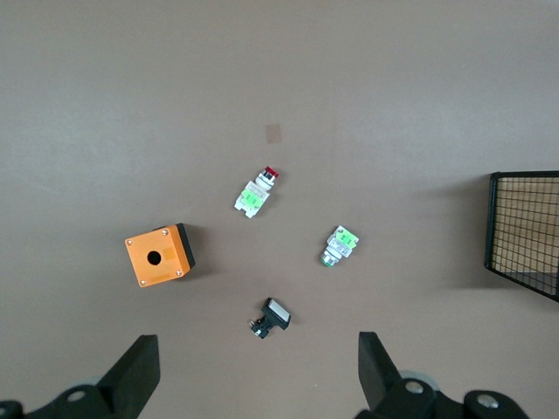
**Question:** Left or right of the gripper: the orange box at <160, 253>?
**Answer:** Left, no doubt.

**Question:** Estimate how far from the lens the orange box at <160, 253> is. I need it in mm.
**Answer:** It's roughly 491 millimeters from the lens.

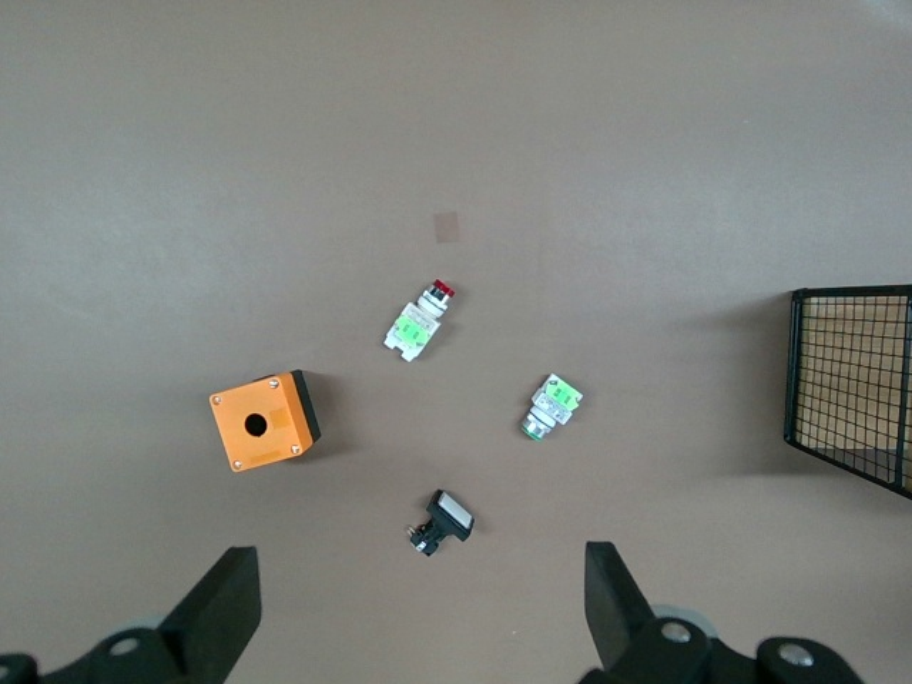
**Question:** Left or right of the gripper: the orange box at <264, 416>?
**Answer:** Left, no doubt.

**Question:** Estimate how far from the lens the orange box at <264, 416> is. I need it in mm.
**Answer:** It's roughly 502 millimeters from the lens.

